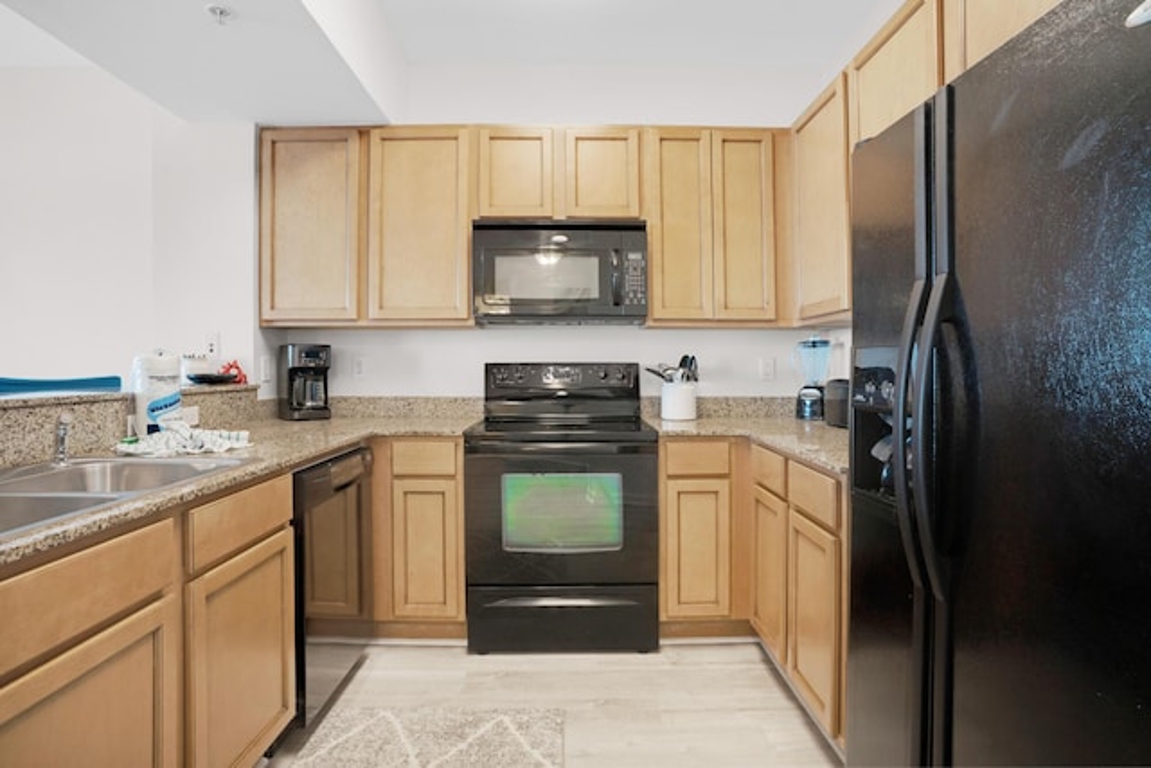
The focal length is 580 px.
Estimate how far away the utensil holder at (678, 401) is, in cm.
272.9
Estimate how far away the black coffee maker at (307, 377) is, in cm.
268.4
